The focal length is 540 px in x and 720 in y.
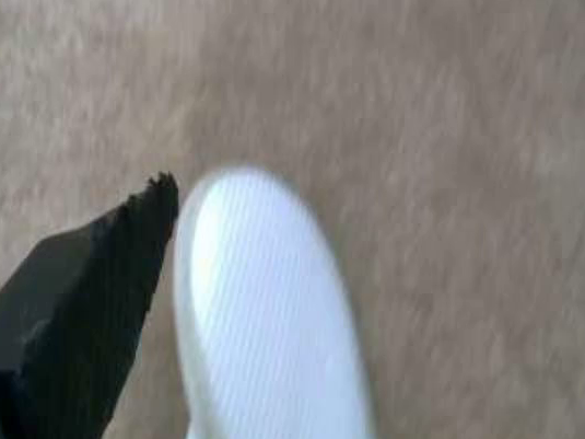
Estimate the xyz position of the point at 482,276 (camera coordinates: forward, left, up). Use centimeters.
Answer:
(36.0, -13.4, -3.0)

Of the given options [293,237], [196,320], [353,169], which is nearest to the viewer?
[196,320]

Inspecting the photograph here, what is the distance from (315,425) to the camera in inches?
10.87

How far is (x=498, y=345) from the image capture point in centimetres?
34.7

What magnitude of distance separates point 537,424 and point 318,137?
0.205m

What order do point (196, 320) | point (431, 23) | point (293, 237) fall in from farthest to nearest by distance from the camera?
point (431, 23) → point (293, 237) → point (196, 320)

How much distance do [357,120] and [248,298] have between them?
0.476 feet

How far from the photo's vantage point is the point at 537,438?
332 mm

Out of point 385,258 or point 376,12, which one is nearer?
point 385,258

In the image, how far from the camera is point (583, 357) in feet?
1.169

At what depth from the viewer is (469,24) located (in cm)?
42.8

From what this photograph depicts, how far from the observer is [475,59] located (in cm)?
41.8

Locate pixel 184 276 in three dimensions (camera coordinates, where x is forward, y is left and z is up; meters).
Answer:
(0.266, 0.051, -0.021)

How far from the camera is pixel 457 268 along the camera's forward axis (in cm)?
35.9

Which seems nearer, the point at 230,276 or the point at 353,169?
the point at 230,276

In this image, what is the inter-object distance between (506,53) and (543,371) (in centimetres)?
20.1

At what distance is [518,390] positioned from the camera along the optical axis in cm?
34.0

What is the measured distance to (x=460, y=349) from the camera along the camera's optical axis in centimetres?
34.1

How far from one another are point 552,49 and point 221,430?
1.222ft

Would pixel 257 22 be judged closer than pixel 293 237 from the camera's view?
No

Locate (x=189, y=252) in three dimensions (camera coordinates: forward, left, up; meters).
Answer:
(0.272, 0.050, -0.012)

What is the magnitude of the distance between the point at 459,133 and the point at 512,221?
0.209ft

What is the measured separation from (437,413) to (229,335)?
142 millimetres
